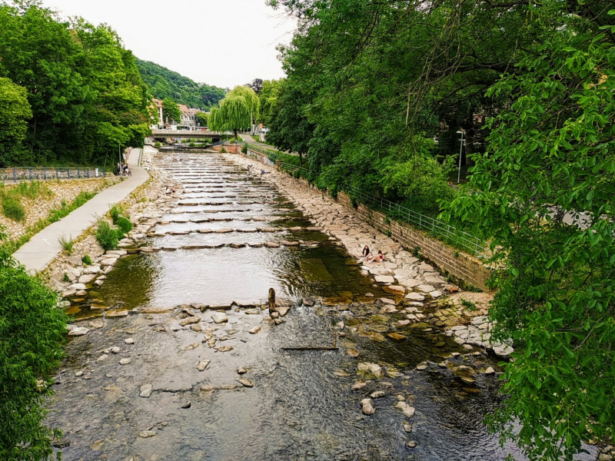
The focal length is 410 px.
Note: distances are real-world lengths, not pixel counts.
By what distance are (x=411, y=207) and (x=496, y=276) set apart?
14003 mm

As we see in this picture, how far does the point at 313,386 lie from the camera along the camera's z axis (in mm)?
9125

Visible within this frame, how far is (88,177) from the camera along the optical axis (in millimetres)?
27938

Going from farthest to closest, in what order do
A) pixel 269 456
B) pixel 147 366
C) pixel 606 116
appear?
pixel 147 366, pixel 269 456, pixel 606 116

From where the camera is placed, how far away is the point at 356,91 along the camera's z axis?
13062 mm

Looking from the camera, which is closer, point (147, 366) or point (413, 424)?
point (413, 424)

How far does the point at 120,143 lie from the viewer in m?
33.3

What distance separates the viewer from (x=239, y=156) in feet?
232

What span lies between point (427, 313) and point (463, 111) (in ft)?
28.5

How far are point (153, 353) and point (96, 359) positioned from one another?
4.28 feet

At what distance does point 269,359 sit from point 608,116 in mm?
8479

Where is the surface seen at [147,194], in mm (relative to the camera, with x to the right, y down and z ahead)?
(-12457, -2778, 32000)

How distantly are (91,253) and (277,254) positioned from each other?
7.84m

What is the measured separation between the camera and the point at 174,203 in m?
30.0

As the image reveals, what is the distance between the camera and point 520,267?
4996 mm

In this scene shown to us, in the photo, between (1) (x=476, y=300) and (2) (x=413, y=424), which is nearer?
(2) (x=413, y=424)

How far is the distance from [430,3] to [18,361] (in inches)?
381

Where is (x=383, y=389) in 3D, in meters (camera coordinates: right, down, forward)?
(1.67, 3.48, 8.98)

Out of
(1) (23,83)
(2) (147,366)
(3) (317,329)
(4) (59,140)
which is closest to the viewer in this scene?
(2) (147,366)

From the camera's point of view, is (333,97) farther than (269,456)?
Yes

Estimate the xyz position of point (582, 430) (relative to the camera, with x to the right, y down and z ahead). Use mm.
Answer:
(2349, 1712, 3520)

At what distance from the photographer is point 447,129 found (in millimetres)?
29969

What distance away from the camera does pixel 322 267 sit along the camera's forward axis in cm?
1692
